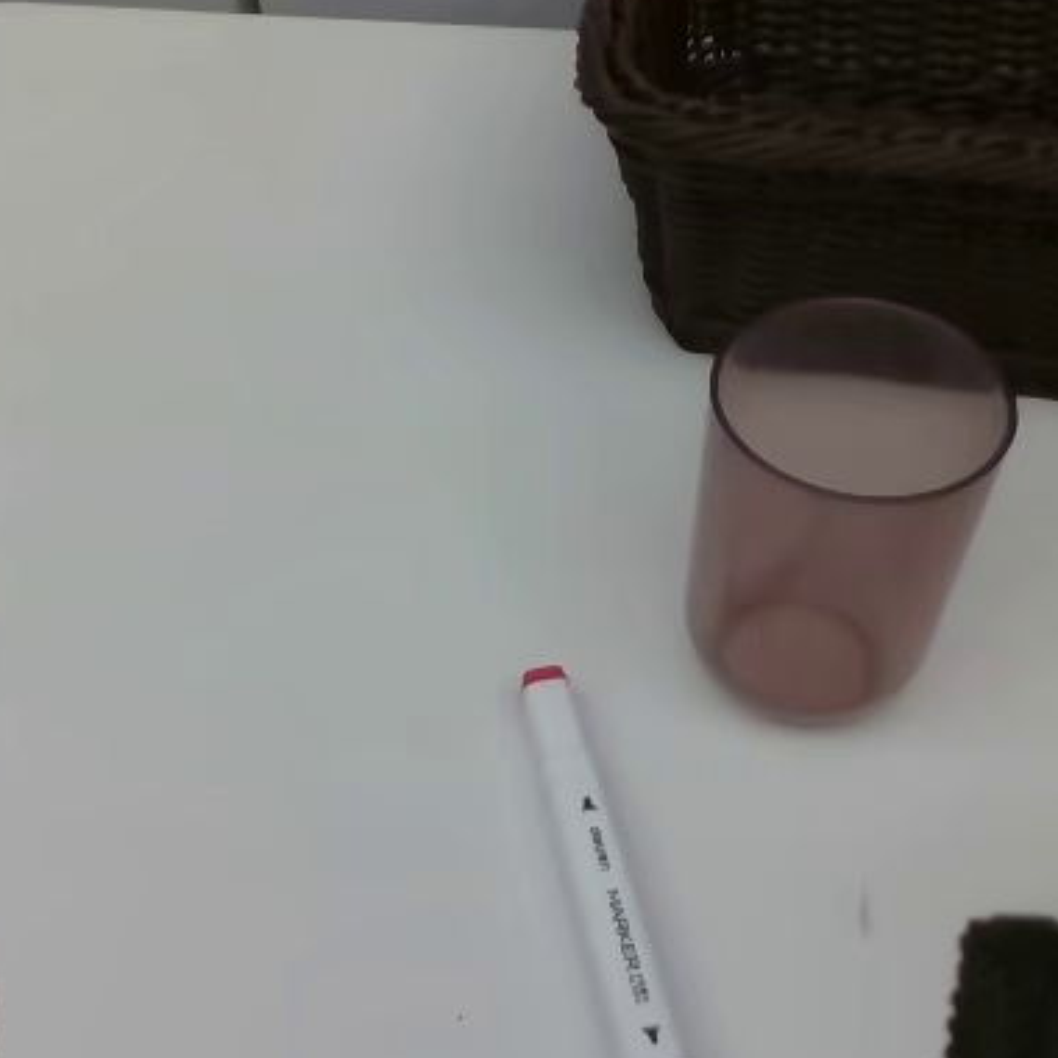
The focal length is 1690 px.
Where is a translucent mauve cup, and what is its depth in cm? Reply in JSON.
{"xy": [861, 427], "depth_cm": 37.1}
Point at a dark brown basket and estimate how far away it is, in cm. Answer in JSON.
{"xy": [917, 98], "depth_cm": 57.8}
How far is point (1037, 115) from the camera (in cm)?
57.4
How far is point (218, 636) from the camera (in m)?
0.429
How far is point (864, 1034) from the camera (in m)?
0.355
